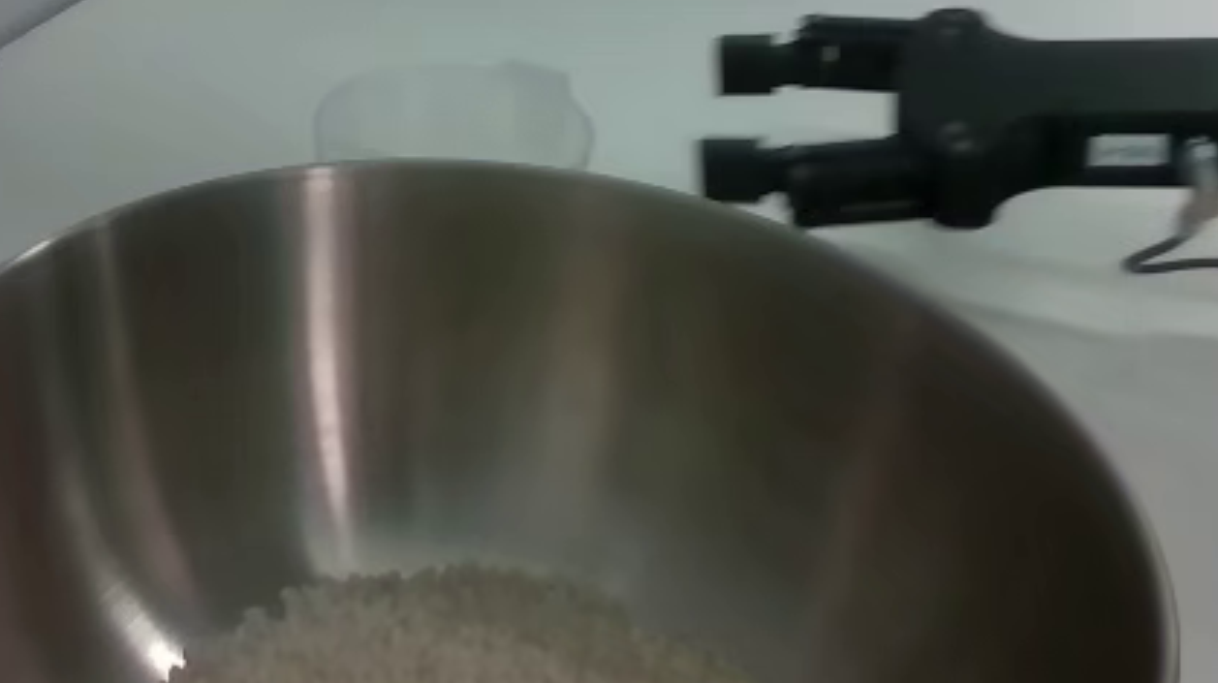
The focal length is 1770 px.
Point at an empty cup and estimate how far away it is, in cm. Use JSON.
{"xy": [454, 120], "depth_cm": 61.1}
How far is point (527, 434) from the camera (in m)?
0.404
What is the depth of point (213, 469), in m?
0.386
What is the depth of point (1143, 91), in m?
0.439
